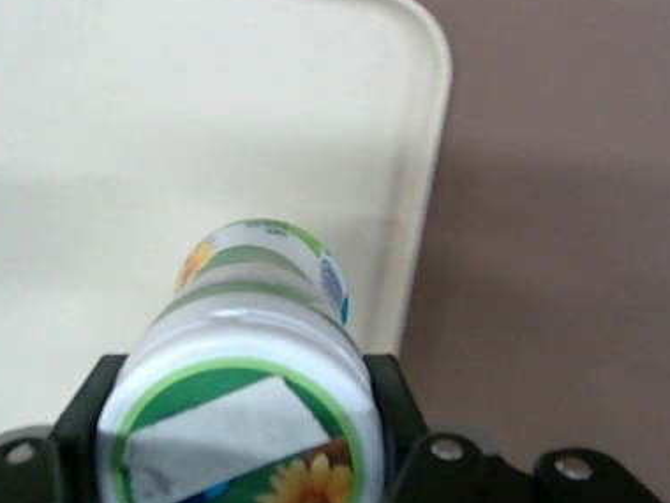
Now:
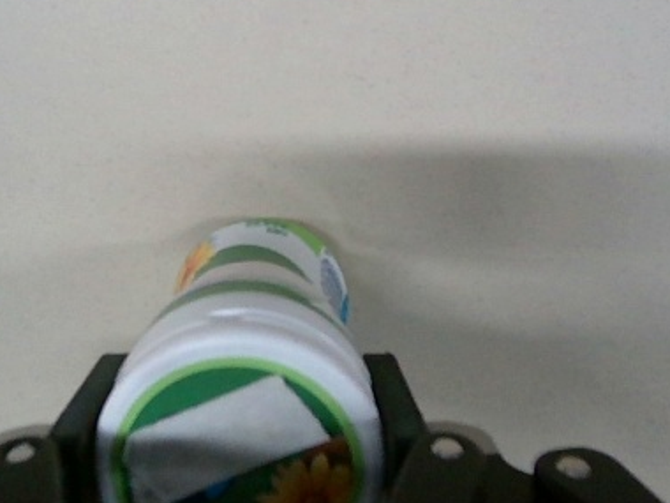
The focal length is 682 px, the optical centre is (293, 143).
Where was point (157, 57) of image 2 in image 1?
out of view
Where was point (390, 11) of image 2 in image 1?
[103, 63]
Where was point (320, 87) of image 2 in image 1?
[51, 108]
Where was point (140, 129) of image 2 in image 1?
out of view
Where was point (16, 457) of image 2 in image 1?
on the gripper
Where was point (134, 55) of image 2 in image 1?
out of view
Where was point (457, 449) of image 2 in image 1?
on the gripper
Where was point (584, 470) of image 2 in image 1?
on the gripper
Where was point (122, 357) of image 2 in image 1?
on the gripper
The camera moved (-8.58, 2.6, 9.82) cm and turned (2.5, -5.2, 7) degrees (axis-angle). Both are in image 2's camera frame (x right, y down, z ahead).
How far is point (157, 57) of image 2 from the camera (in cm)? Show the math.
Same point in image 1: out of view, so can't triangulate
Estimated depth ≈ 20.5 cm
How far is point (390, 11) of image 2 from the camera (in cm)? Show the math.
Same point in image 1: (103, 63)
Lens distortion: small
Corrected for the turn = (103, 63) rotated by (-2.5, 5.2, -7) degrees = (162, 114)
Parallax in x = 162 - 390 = -228 px
Pixels from centre = 162 - 293 = -131 px
Depth = (focal length · move right - pixels from centre · move ahead) / parallax = (682 · (-8.58) - (-131) · 9.82) / (-228) = (-5851.56 - (-1286.42)) / (-228) = -4565.14 / (-228) = 20.0 cm
